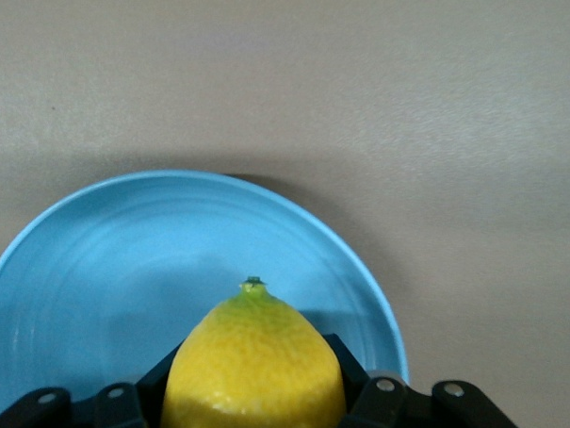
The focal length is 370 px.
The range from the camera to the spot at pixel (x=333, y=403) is 10 centimeters.
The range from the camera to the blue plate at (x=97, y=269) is 18 centimeters.
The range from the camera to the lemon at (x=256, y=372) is 10 centimeters.
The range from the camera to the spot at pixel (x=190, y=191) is 16 centimeters.
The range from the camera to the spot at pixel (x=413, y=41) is 16 centimeters.
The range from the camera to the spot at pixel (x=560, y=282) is 17 centimeters.
